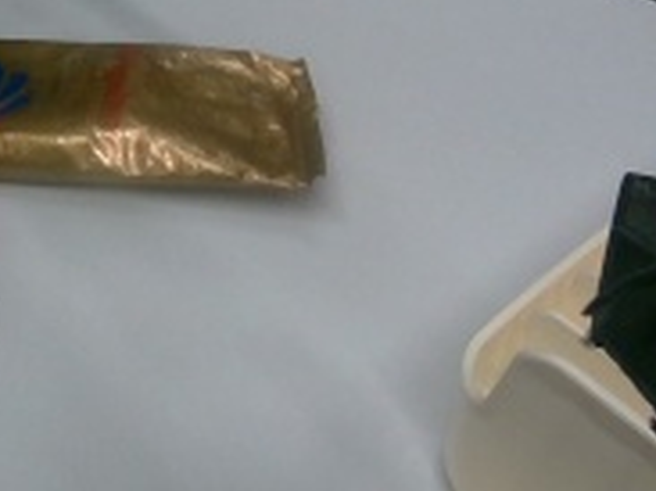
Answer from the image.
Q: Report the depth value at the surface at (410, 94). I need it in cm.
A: I'd say 41.2 cm.
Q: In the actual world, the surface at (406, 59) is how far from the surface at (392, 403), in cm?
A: They're about 22.4 cm apart.
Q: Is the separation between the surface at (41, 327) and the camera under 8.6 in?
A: No.
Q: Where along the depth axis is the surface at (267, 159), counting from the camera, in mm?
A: Somewhere near 325 mm.
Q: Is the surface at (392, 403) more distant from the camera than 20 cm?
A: Yes.
